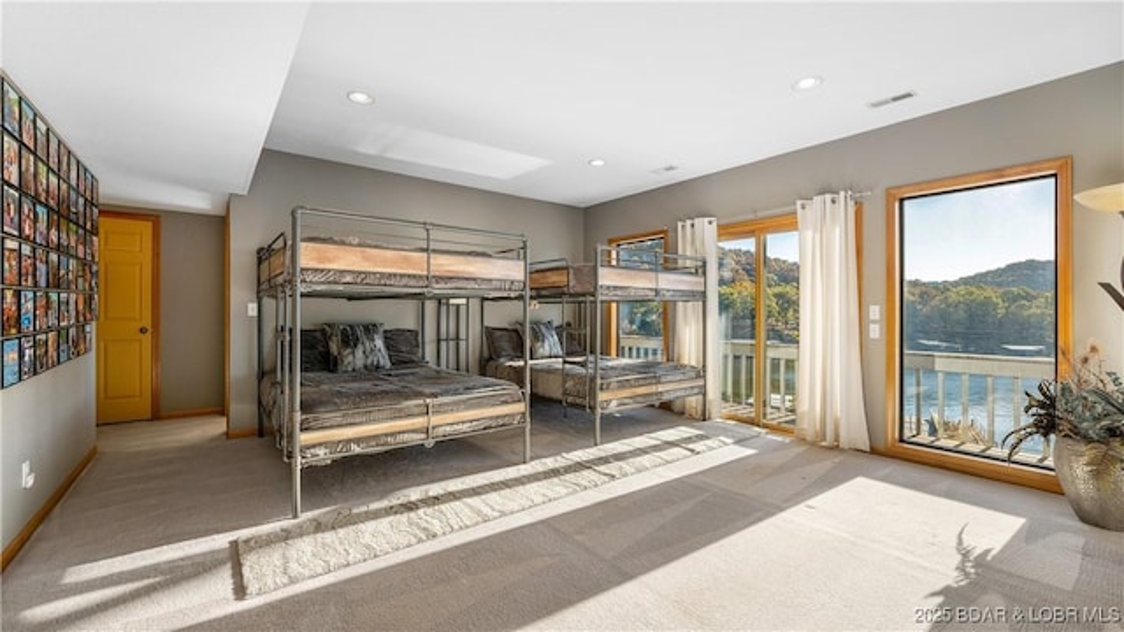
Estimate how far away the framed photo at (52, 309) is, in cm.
284.4
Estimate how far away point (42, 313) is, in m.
2.67
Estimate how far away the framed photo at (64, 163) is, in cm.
308.4
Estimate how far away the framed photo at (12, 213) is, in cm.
232.4
